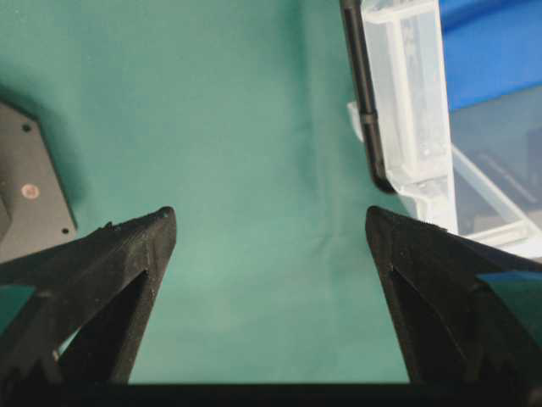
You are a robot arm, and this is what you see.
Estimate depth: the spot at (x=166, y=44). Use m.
0.34 m
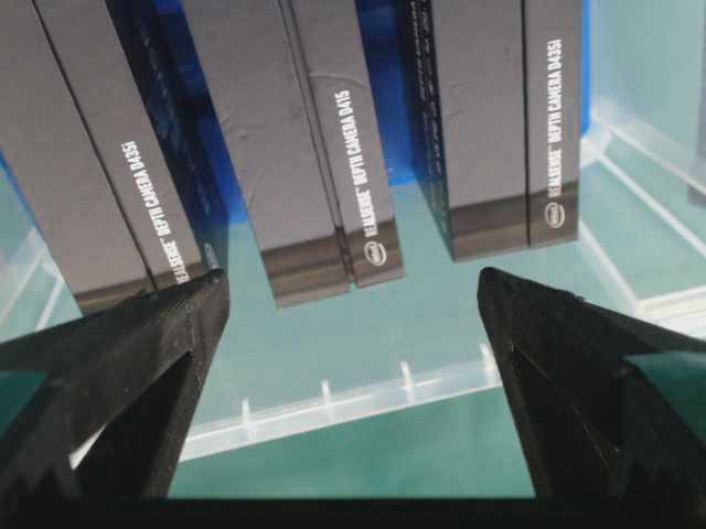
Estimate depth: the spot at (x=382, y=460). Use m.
0.50 m
